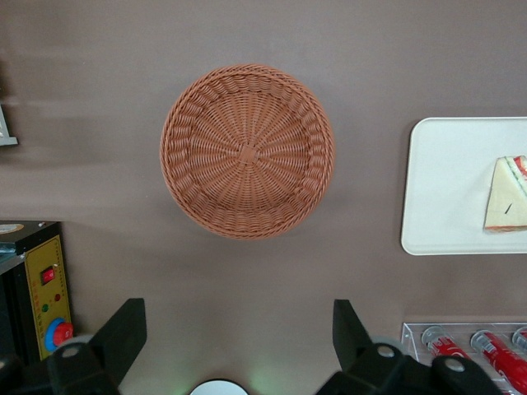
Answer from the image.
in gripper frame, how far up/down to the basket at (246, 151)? Up 72 mm.
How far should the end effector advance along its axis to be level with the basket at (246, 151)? 430 mm.
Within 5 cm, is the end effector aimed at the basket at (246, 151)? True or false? False
